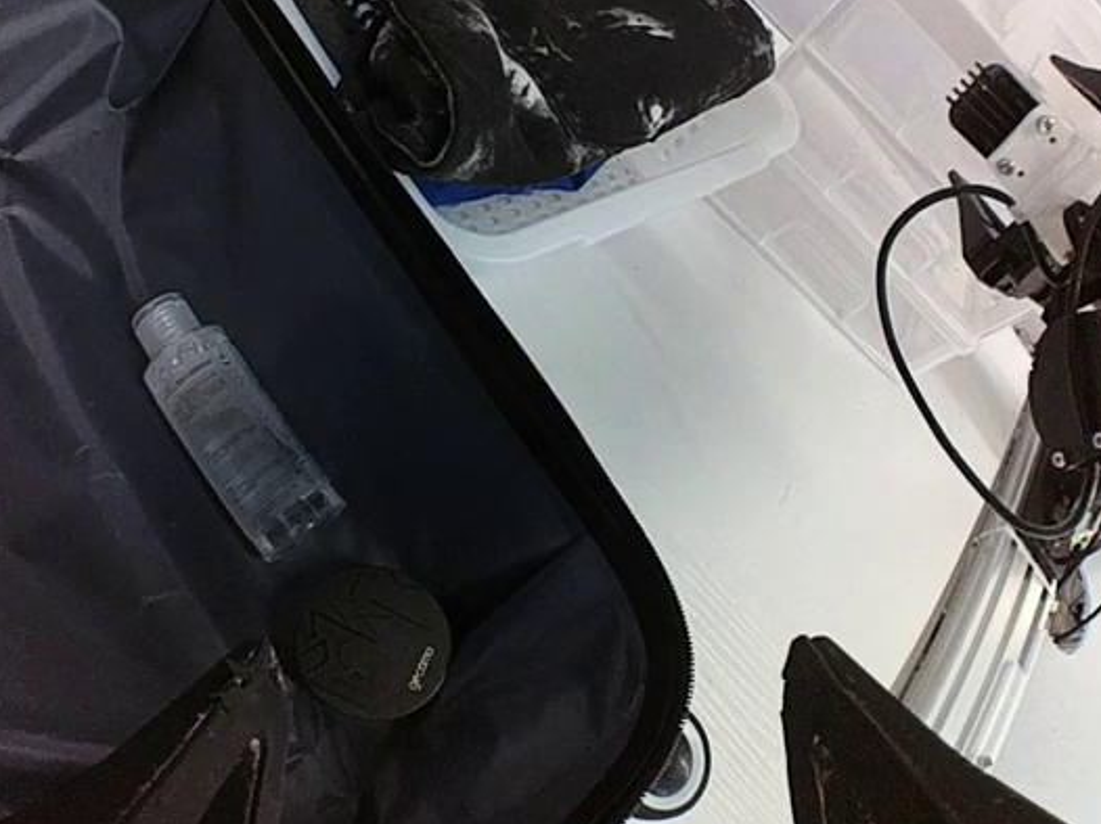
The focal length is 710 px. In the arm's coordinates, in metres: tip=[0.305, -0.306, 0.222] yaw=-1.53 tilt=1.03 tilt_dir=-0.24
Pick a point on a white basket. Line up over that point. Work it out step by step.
White basket: pixel (595, 180)
Where the gripper would land: (337, 676)
Gap right in the picture ≈ 0.075 m
Gap up in the picture ≈ 0.201 m
Picture right, in the arm's axes = (cos(yaw), sin(yaw)) = (cos(-1.53), sin(-1.53)) = (0.041, -0.999)
Picture up, in the arm's axes = (-sin(yaw), cos(yaw)) = (0.999, 0.041)
Move = gap right * picture right + gap up * picture up = 0.075 * (0.041, -0.999) + 0.201 * (0.999, 0.041) = (0.204, -0.067) m
New position = tip + move = (0.305, -0.306) + (0.204, -0.067) = (0.509, -0.373) m
Distance to move = sqrt(0.204^2 + (-0.067)^2) = 0.215 m
Lined up before moving (within 0.02 m)? 0.215 >= 0.02, so no
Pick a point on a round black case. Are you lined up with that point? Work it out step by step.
Round black case: pixel (373, 641)
Where the gripper would land: (337, 676)
Gap right in the picture ≈ 0.014 m
Gap up in the picture ≈ 0.015 m
Picture right, in the arm's axes = (cos(yaw), sin(yaw)) = (cos(-1.53), sin(-1.53)) = (0.041, -0.999)
Picture up, in the arm's axes = (-sin(yaw), cos(yaw)) = (0.999, 0.041)
Move = gap right * picture right + gap up * picture up = 0.014 * (0.041, -0.999) + 0.015 * (0.999, 0.041) = (0.016, -0.013) m
New position = tip + move = (0.305, -0.306) + (0.016, -0.013) = (0.321, -0.319) m
Distance to move = sqrt(0.016^2 + (-0.013)^2) = 0.021 m
Lined up (within 0.02 m)? 0.021 >= 0.02, so no
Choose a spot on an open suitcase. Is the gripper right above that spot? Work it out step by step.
Open suitcase: pixel (38, 203)
Where the gripper would land: (337, 676)
Gap right in the picture ≈ -0.168 m
Gap up in the picture ≈ 0.179 m
Picture right, in the arm's axes = (cos(yaw), sin(yaw)) = (cos(-1.53), sin(-1.53)) = (0.041, -0.999)
Picture up, in the arm's axes = (-sin(yaw), cos(yaw)) = (0.999, 0.041)
Move = gap right * picture right + gap up * picture up = -0.168 * (0.041, -0.999) + 0.179 * (0.999, 0.041) = (0.172, 0.175) m
New position = tip + move = (0.305, -0.306) + (0.172, 0.175) = (0.477, -0.131) m
Distance to move = sqrt(0.172^2 + 0.175^2) = 0.245 m
Lined up (within 0.02 m)? 0.245 >= 0.02, so no
